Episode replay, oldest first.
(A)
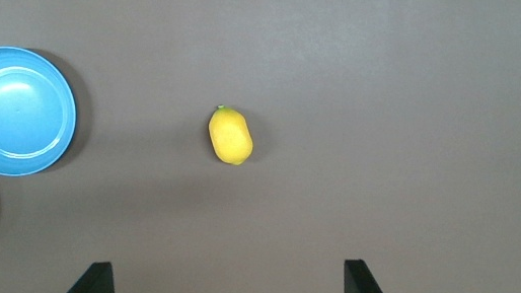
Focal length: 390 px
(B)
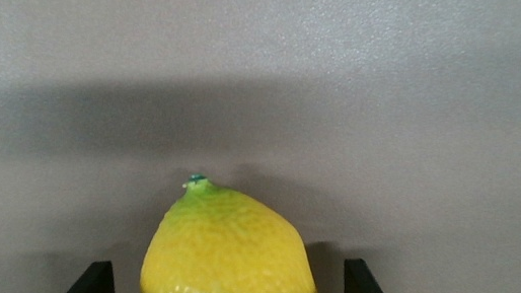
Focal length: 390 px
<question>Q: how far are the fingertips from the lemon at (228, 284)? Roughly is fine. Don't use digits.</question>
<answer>six centimetres</answer>
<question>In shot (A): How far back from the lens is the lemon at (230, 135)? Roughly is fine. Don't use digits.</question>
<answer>fifty-seven centimetres</answer>
